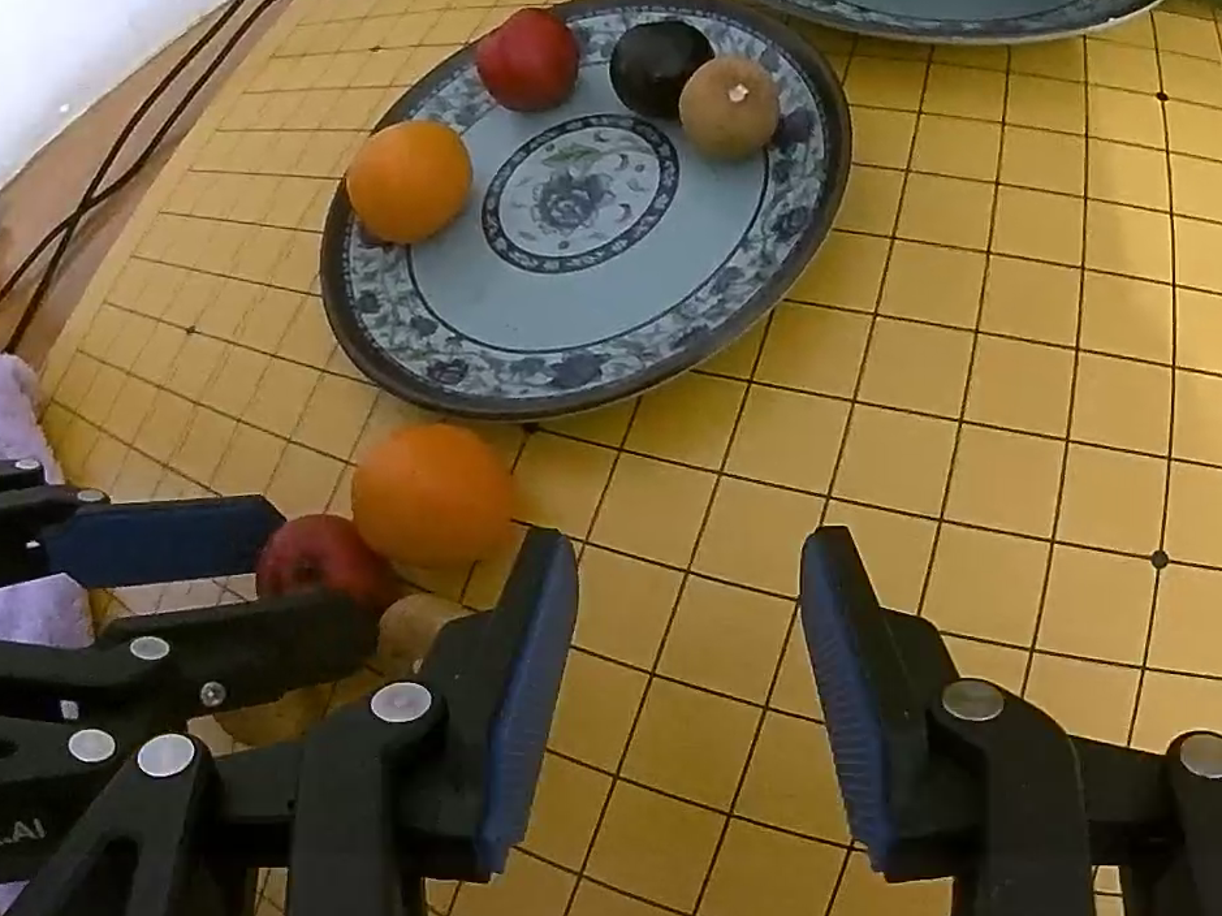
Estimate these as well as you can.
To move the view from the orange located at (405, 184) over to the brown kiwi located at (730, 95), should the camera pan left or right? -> right
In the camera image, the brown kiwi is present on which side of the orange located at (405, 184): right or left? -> right
